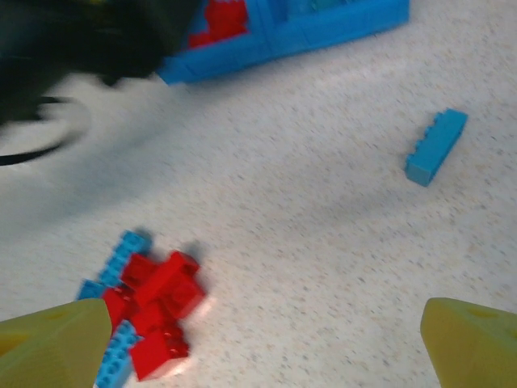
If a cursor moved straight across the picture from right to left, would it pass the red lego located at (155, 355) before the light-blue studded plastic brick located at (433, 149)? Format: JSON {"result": "no"}
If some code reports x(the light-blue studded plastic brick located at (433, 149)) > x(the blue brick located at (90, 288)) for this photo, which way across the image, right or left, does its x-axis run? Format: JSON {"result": "right"}
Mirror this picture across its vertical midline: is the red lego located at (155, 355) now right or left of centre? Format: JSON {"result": "right"}
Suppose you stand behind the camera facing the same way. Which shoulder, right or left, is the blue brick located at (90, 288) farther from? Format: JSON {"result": "right"}
